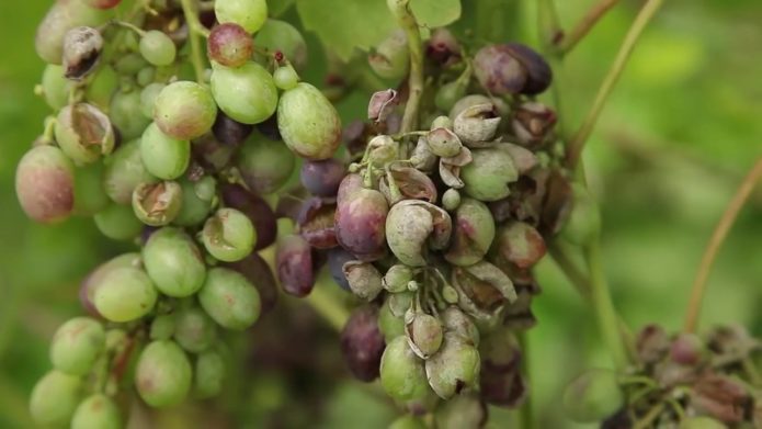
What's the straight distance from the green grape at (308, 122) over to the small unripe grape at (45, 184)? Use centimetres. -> 7.3
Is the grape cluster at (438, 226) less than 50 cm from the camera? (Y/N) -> Y.
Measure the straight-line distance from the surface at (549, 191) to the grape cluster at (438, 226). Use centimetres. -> 6.6
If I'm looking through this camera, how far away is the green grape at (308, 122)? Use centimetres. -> 44.1
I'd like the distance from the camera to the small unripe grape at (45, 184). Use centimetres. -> 46.3
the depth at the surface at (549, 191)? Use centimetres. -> 48.1
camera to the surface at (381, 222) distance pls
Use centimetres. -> 42.3
